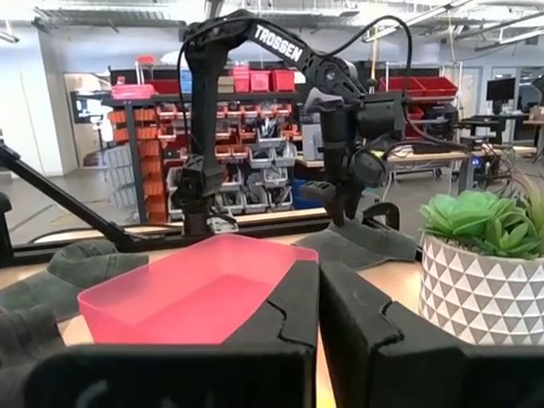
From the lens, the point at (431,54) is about 198 in away.
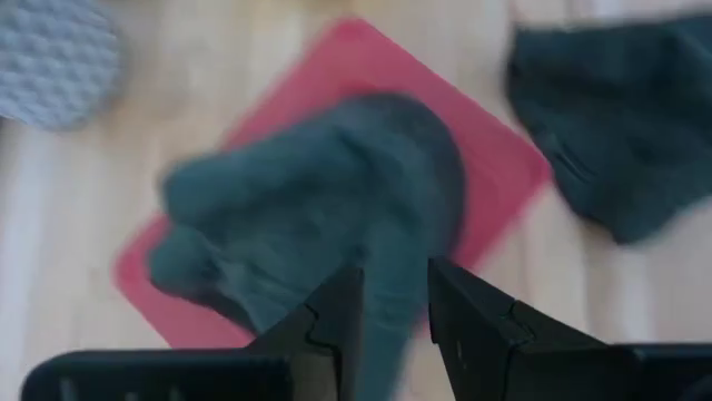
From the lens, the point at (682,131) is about 10 in away.
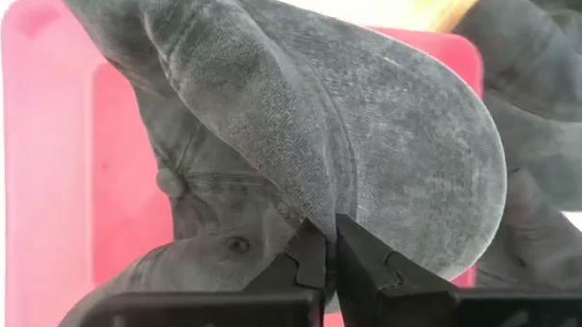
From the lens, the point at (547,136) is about 9 in away.
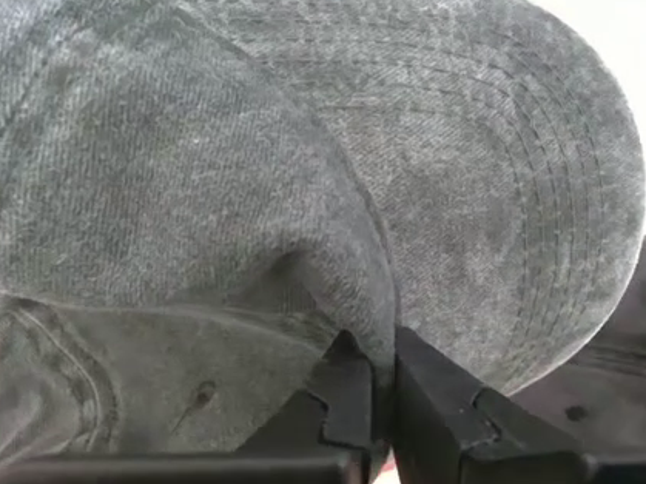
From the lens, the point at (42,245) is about 4 in away.
